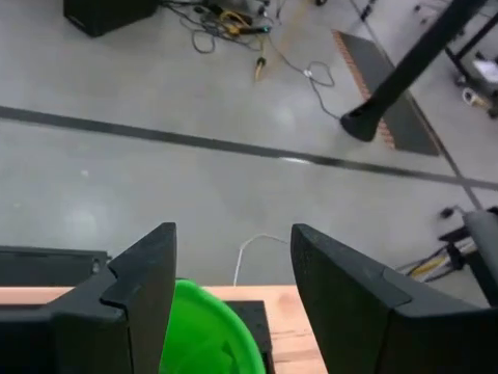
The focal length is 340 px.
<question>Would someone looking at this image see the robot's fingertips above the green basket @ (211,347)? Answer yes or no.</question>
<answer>Yes</answer>
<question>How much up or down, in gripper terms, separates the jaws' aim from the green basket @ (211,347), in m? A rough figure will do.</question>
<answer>Down by 0.21 metres</answer>
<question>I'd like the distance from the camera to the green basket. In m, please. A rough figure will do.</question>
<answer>Approximately 0.33 metres</answer>
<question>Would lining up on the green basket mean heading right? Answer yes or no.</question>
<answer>No</answer>
